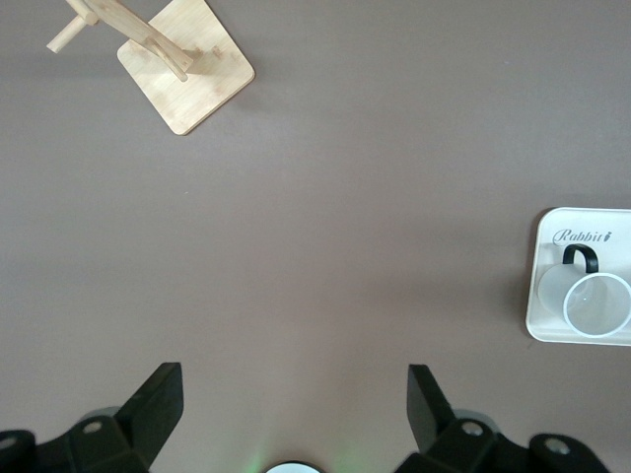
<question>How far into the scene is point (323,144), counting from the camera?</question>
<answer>23.8 in</answer>
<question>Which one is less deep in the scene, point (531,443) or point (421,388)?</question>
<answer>point (531,443)</answer>
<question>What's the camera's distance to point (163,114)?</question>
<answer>23.7 in</answer>
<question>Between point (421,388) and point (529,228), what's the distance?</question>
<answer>22.4 in</answer>
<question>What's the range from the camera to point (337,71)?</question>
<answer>23.0 in</answer>
